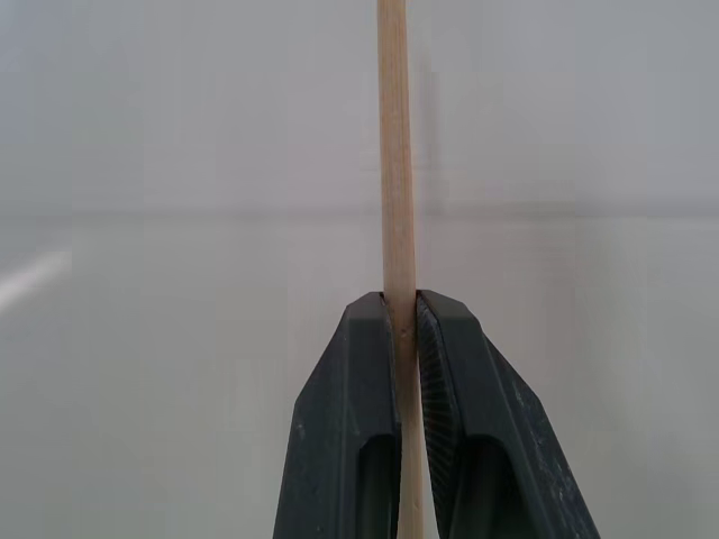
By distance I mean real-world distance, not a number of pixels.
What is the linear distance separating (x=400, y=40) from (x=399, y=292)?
55mm

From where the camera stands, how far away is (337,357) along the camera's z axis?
0.071m

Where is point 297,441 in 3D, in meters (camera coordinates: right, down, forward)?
(-0.009, 0.023, 0.061)

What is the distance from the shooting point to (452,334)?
74 millimetres

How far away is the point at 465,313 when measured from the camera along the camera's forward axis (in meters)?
0.079

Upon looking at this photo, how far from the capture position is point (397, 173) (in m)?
0.097

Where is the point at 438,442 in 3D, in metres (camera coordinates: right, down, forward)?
(0.012, 0.027, 0.070)

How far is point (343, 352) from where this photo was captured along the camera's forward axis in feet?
0.236

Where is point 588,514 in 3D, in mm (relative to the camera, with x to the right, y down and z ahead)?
(28, 30, 54)

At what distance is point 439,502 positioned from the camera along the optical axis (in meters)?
0.070

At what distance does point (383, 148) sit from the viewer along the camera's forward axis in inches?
3.87

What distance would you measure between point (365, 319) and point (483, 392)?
0.077 feet

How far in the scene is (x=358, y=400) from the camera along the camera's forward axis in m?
0.063

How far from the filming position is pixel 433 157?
175 millimetres
